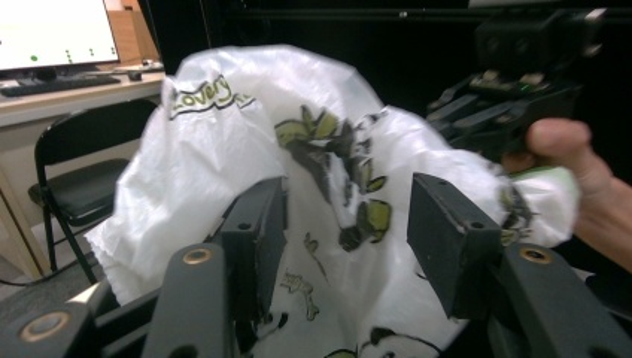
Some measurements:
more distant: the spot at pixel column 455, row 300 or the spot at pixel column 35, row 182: The spot at pixel column 35, row 182
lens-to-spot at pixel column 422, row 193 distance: 0.09 metres
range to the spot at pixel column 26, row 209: 1.30 metres
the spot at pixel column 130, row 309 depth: 0.07 metres
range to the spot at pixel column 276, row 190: 0.10 metres
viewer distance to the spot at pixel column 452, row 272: 0.08 metres
